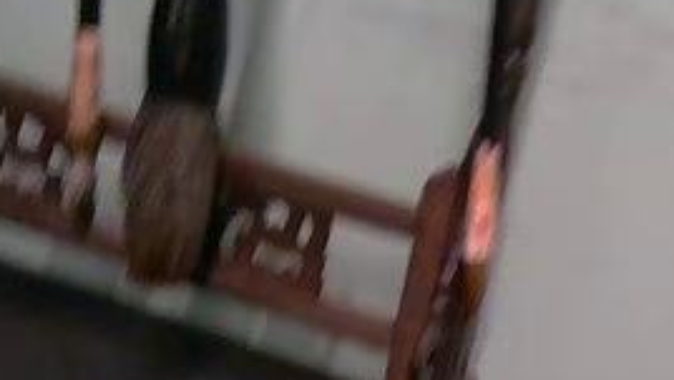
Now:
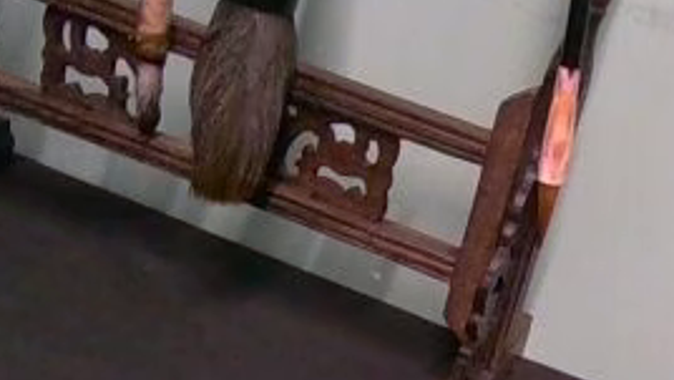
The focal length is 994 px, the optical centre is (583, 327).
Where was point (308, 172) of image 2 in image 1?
[243, 254]
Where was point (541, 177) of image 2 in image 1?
[467, 252]
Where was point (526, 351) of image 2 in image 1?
out of view
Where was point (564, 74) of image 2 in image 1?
[484, 150]
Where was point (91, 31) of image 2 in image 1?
[24, 126]
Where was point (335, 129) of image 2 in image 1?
[268, 210]
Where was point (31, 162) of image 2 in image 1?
out of view
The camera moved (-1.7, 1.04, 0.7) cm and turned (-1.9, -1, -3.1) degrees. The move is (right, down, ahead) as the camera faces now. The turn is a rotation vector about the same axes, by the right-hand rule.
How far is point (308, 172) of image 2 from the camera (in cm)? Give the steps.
Same point in image 1: (243, 254)
Lens distortion: small
Corrected for the turn = (243, 254) rotated by (1.9, 1, 3.1) degrees = (266, 204)
Parallax in x = 266 − 308 = -42 px
Pixels from centre = 266 − 583 = -317 px
Depth = (focal length × move right − pixels from centre × move ahead) ÷ parallax = (994 × (-1.7) − (-317) × 0.7) ÷ (-42) = (-1689.8 − (-221.9)) ÷ (-42) = -1467.9 ÷ (-42) = 35.0 cm
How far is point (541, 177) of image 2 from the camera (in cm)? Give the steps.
Same point in image 1: (467, 252)
Lens distortion: small
Corrected for the turn = (467, 252) rotated by (1.9, 1, 3.1) degrees = (489, 213)
Parallax in x = 489 − 541 = -52 px
Pixels from centre = 489 − 583 = -94 px
Depth = (focal length × move right − pixels from centre × move ahead) ÷ parallax = (994 × (-1.7) − (-94) × 0.7) ÷ (-52) = (-1689.8 − (-65.8)) ÷ (-52) = -1624 ÷ (-52) = 31.2 cm
